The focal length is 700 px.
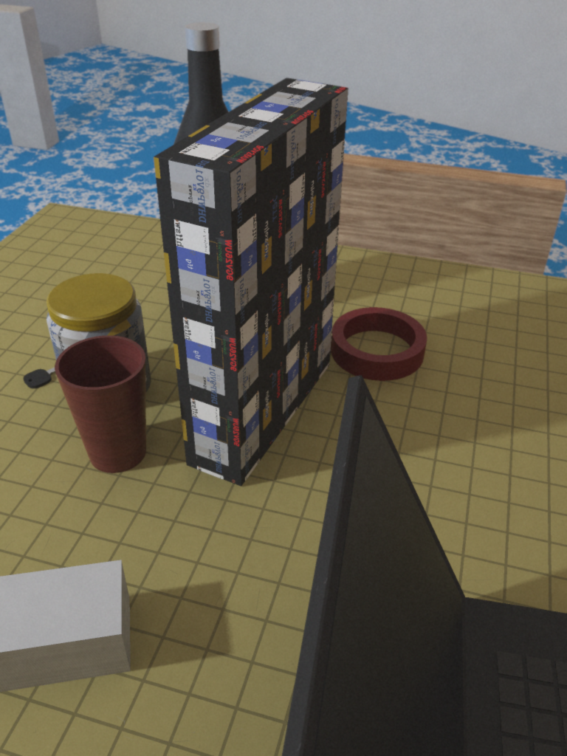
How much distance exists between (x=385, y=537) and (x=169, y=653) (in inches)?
7.96

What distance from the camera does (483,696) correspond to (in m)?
0.450

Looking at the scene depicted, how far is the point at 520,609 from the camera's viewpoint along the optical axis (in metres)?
0.499

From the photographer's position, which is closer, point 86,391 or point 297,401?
point 86,391

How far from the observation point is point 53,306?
61.8 centimetres

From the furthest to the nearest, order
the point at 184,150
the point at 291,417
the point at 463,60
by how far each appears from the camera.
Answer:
the point at 463,60 > the point at 291,417 > the point at 184,150

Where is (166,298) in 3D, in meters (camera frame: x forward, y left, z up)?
(0.830, 0.138, 0.094)

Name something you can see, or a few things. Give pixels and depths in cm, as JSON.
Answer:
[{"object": "cup", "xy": [108, 407], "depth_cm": 55.5}, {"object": "key", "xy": [38, 378], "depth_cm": 70.7}]

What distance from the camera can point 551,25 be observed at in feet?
8.843

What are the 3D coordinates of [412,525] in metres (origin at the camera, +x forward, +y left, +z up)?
(0.423, -0.078, -0.089)

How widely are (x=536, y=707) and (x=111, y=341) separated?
415 mm

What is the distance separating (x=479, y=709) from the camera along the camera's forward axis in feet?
1.455

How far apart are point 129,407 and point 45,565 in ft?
0.448

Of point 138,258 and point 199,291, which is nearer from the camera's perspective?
point 199,291

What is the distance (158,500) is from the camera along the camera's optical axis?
58.9 cm

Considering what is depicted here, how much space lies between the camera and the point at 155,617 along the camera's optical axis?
50.4cm

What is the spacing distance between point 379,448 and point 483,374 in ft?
1.193

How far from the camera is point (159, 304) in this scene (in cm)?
82.0
